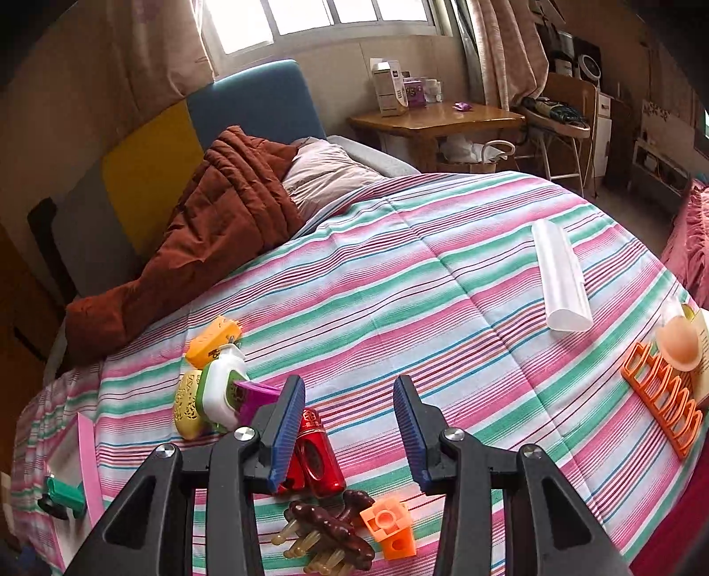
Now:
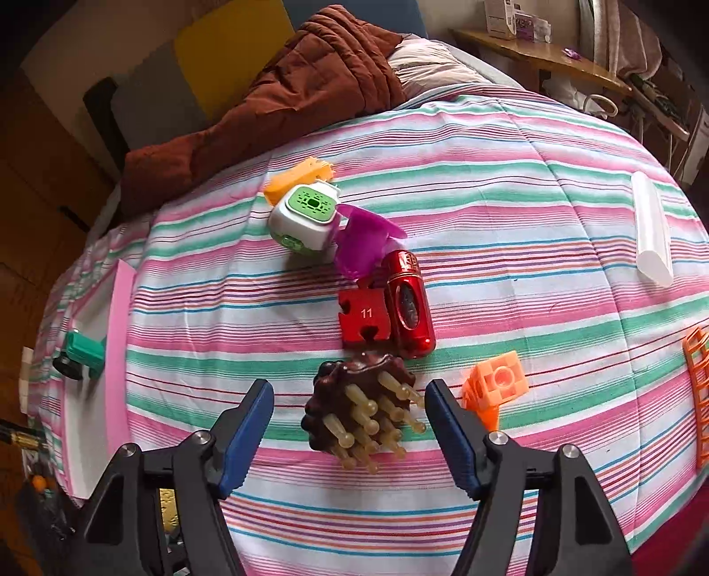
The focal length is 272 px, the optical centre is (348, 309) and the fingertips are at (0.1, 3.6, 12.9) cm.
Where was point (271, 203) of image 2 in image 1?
[194, 366]
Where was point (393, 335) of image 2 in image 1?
[307, 484]
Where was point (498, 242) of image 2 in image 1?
[394, 370]
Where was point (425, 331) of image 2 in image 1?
[332, 477]
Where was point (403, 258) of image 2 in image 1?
[303, 418]
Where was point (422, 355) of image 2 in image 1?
[335, 494]
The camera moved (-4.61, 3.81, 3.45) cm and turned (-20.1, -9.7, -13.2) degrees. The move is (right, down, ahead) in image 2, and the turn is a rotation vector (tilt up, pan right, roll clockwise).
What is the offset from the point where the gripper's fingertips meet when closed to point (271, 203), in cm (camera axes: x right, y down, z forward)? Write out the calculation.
Same point in image 1: (194, 366)
Lens distortion: too large to triangulate
Depth by eye ≈ 25.5 cm
Right of the camera ≈ -7.9 cm
Down from the camera ≈ -10.8 cm
Offset = (right, down, depth) − fingertips = (-7.9, -10.8, 25.5) − (0.1, 3.6, 12.9) = (-8.0, -14.4, 12.6) cm
Would closing now pinch that exact spot? no
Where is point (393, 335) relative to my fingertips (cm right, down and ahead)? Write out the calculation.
Same point in image 1: (307, 484)
Lens distortion: too large to triangulate
Depth by eye ≈ 16.4 cm
Right of the camera = (x − centre x) × depth ÷ focal length = (393 − 348) × 16.4 ÷ 272 = 2.7 cm
Down from the camera = (y − centre y) × depth ÷ focal length = (335 − 309) × 16.4 ÷ 272 = 1.6 cm
Offset = (right, down, depth) − fingertips = (2.7, 1.6, 16.4) − (0.1, 3.6, 12.9) = (2.6, -2.0, 3.5) cm
Would closing now pinch that exact spot? no
